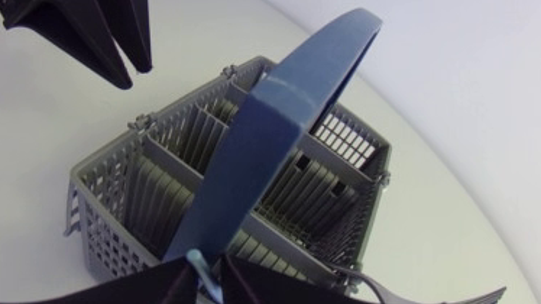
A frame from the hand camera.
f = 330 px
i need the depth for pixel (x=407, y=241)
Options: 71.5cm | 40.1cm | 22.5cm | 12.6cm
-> 40.1cm
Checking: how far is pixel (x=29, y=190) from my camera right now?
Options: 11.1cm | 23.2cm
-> 23.2cm
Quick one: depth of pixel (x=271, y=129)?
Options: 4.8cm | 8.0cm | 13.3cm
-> 8.0cm
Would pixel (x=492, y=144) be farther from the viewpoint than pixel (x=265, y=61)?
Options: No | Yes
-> Yes
